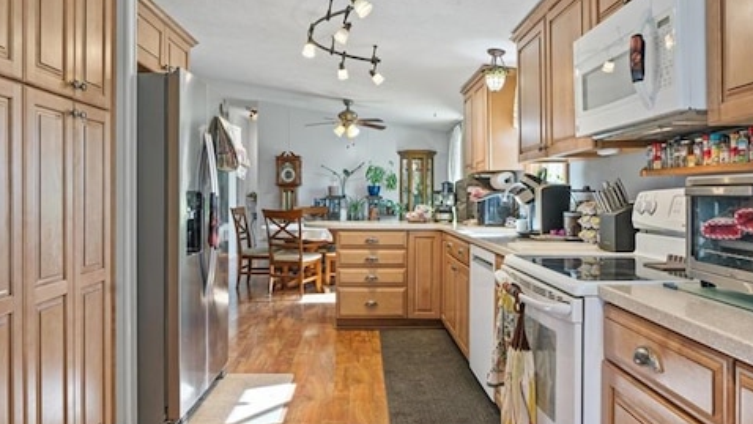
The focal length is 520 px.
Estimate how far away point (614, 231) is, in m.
2.287
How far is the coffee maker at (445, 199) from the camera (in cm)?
499.8
